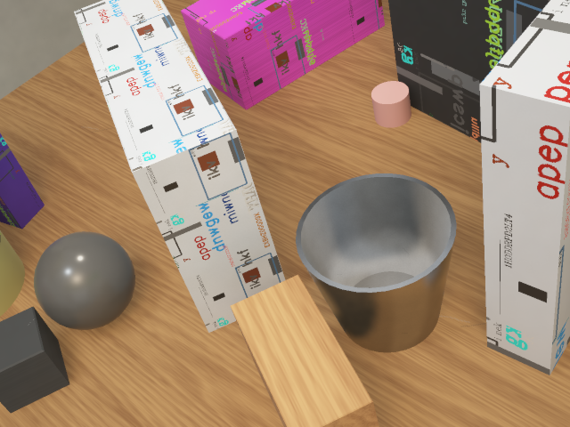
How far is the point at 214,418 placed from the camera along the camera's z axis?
0.45m

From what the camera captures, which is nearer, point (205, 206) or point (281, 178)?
point (205, 206)

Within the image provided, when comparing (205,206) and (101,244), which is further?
(101,244)

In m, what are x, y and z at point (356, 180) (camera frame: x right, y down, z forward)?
(0.044, -0.020, 0.456)

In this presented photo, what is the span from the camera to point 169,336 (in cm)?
50.2

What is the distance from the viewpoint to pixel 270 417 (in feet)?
1.46

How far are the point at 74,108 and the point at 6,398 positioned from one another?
0.33 meters

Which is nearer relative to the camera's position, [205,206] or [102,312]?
[205,206]

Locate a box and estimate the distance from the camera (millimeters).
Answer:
[182, 154], 398 millimeters

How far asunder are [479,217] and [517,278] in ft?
0.46

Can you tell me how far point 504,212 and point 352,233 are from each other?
136 mm

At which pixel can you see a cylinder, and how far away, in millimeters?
[391,104], 587 millimeters

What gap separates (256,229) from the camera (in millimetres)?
452

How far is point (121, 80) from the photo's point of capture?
457mm

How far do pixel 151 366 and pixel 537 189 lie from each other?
0.28 meters

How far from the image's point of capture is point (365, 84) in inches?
25.60

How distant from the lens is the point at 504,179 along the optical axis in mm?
340

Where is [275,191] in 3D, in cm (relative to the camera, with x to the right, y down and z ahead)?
(-0.7, -1.7, 58.0)

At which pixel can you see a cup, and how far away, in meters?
(380, 253), 0.488 meters

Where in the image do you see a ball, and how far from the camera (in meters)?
[84, 280], 0.476 meters

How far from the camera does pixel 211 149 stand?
403mm
